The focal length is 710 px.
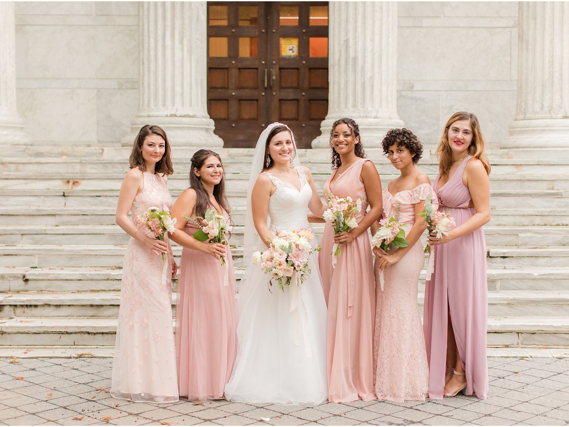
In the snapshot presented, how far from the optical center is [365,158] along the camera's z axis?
5.84 m

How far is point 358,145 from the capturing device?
5.91m

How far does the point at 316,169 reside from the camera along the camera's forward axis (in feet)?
34.1

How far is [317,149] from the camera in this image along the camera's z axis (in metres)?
11.4

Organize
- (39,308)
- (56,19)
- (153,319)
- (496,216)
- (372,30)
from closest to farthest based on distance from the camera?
(153,319), (39,308), (496,216), (372,30), (56,19)

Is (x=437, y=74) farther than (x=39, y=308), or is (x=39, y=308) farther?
(x=437, y=74)

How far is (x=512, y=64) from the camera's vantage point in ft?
44.2

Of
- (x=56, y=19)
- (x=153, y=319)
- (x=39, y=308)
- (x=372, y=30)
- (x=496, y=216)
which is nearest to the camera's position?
(x=153, y=319)

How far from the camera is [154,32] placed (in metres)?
11.0

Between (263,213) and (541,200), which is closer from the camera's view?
(263,213)

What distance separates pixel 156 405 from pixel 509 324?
3709 millimetres

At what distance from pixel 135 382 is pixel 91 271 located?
293cm

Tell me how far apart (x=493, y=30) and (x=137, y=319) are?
10.4 meters

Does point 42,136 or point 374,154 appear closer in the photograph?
point 374,154

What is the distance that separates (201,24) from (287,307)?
6795 millimetres

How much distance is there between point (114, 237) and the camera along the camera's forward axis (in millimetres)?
8816

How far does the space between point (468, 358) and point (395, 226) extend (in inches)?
48.3

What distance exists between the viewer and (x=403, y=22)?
13.5 metres

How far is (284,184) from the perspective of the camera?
18.7 ft

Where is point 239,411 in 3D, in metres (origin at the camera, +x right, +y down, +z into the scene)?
(-0.34, 1.48, 5.31)

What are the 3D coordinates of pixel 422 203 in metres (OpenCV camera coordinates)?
(1.08, -0.08, 5.56)

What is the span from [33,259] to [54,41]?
6.55 m

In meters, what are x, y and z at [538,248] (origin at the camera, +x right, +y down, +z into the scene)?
(3.08, 0.43, 8.61)
